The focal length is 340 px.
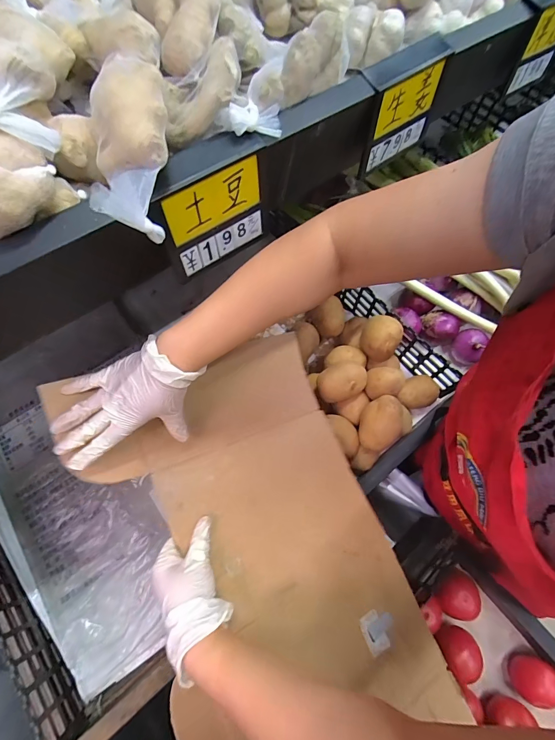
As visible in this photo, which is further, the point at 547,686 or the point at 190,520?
the point at 547,686

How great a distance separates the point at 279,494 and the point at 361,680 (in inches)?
9.06

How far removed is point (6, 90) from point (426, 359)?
66.8cm

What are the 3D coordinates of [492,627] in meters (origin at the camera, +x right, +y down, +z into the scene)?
(0.352, 0.422, 0.554)

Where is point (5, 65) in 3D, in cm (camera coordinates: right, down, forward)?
(-19.2, -21.5, 23.9)

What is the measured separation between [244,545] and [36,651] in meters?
0.364

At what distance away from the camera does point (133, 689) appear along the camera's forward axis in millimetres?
482

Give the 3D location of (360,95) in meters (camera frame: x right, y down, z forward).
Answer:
(0.084, -0.276, 0.340)

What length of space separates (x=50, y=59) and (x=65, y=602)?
69.5 centimetres

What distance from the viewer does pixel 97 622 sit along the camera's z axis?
0.538 meters

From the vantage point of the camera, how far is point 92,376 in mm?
393

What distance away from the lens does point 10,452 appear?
64.6 cm

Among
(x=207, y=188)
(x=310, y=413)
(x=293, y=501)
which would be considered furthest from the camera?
(x=310, y=413)

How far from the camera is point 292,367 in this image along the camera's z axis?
21.76 inches

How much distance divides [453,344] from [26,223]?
28.93 inches

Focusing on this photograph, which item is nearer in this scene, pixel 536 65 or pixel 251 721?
pixel 251 721

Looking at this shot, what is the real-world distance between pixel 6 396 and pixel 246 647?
66.4cm

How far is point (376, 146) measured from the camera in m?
0.400

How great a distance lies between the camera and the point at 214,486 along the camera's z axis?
0.443m

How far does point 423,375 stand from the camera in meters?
0.680

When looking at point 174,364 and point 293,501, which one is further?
point 293,501

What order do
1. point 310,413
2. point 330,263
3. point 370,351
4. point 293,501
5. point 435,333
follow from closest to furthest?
point 330,263
point 293,501
point 310,413
point 370,351
point 435,333

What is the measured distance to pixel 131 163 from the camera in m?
0.257
